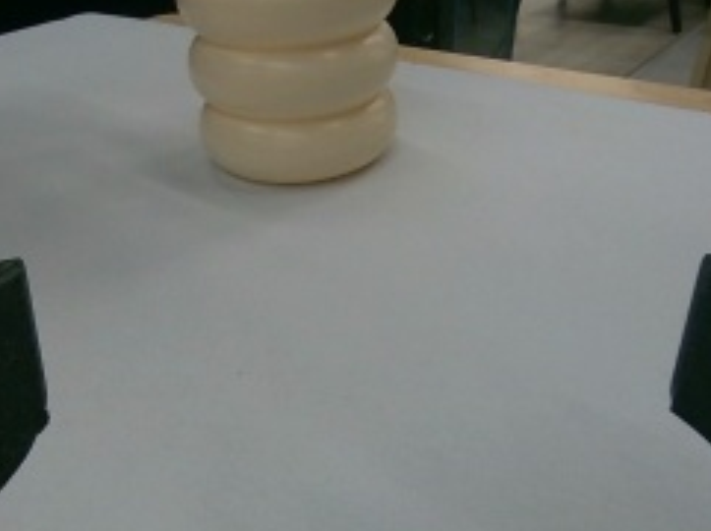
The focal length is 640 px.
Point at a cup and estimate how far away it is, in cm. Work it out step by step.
Position in the image: (293, 63)
Edge pixels: (190, 61), (393, 61)
Apparent size = 393 - 190 = 203 px
Physical size: about 9.5 cm
Distance = focal length * physical size / apparent size = 640 * 9.5 / 203 = 30.0 cm
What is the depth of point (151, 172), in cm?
34.0
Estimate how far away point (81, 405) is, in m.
0.201
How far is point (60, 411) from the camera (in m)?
0.200
